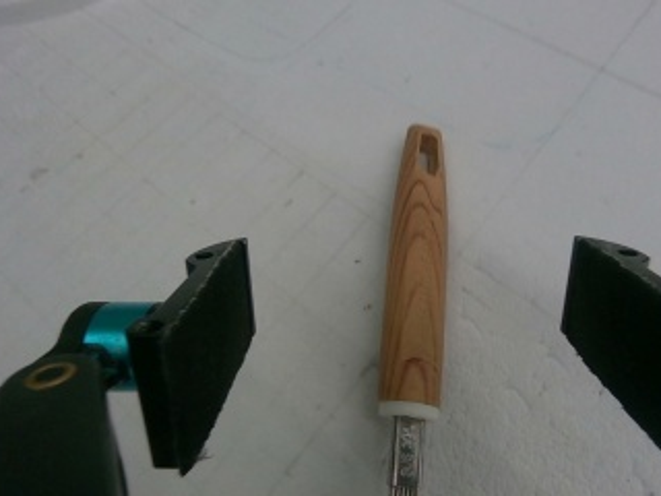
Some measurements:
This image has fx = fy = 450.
does the handle at (414,290) sit further than 6 cm away from the lens
Answer yes or no.
Answer: Yes.
quick q: the spot at pixel (288,135) farther from cam than the spot at pixel (527,261)? Answer yes or no.
Answer: Yes.
When you look at this picture and think about how far things are from the camera, which would you say is nearer, the spot at pixel (647,296) or the spot at pixel (422,102)?
Answer: That's the spot at pixel (647,296).
The spot at pixel (180,182): less than 44 cm from camera? Answer yes or no.
Answer: Yes.
Range to the spot at pixel (482,102)?
Answer: It's roughly 20.5 cm from the lens.
what depth is the spot at pixel (639,65) at
Answer: Looks like 20.2 cm.
